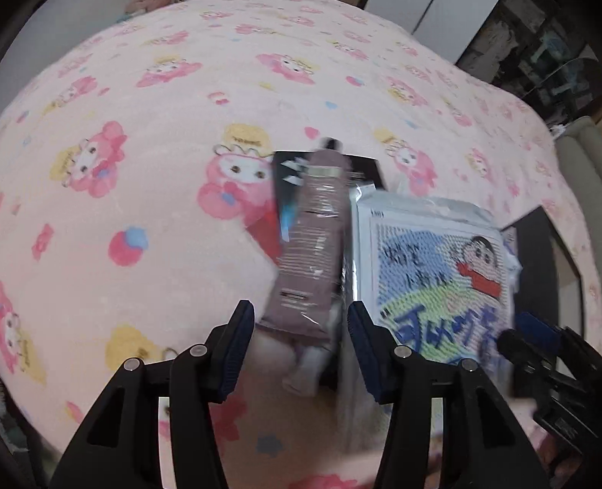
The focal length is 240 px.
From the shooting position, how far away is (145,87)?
185mm

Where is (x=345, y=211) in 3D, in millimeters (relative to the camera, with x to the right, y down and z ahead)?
(29, -21, 148)

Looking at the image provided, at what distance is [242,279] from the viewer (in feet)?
0.50

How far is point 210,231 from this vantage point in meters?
0.16

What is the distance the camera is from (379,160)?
9.25 inches

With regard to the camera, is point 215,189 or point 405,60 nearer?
point 215,189

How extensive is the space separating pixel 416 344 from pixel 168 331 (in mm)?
156

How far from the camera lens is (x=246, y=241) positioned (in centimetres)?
16.3

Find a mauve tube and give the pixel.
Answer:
(314, 242)

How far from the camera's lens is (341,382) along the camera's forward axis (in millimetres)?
123

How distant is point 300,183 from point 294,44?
33.9 cm

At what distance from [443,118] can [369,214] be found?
0.37 meters

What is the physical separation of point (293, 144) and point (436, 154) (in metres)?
0.21

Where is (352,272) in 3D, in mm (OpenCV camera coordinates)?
(31, 17, 138)

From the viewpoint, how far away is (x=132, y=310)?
0.12 meters

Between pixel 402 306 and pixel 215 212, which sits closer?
pixel 402 306

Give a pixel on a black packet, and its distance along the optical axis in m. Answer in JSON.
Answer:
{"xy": [289, 196], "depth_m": 0.172}

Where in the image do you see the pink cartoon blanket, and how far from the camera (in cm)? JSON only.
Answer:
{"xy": [148, 150], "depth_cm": 16.2}

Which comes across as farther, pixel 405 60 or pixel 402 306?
pixel 405 60

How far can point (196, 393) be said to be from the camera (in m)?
0.05
